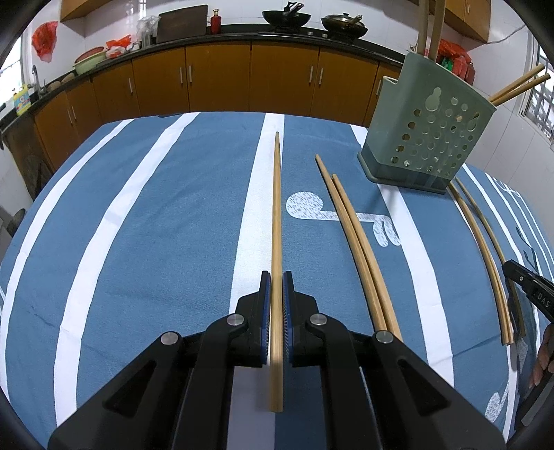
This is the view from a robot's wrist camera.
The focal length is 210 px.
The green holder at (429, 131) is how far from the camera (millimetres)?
153 mm.
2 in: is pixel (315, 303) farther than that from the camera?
Yes.
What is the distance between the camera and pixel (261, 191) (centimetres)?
18.1 cm.
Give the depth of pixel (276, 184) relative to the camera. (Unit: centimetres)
18.4 cm.
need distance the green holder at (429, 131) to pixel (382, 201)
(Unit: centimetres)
8.9 cm.
